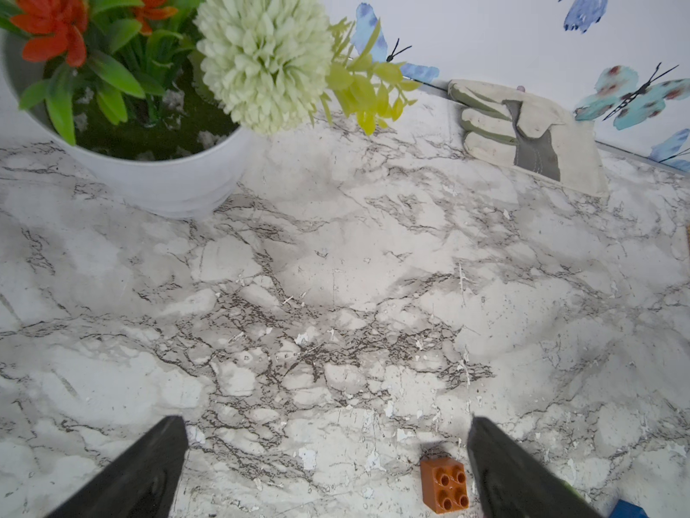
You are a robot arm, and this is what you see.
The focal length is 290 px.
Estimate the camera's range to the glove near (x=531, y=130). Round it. 43 centimeters
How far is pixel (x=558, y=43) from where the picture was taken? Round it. 39 centimeters
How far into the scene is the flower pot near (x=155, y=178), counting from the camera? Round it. 15 centimeters
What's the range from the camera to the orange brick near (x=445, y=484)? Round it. 25 centimeters
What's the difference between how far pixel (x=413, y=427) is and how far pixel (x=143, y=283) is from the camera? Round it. 5 centimeters
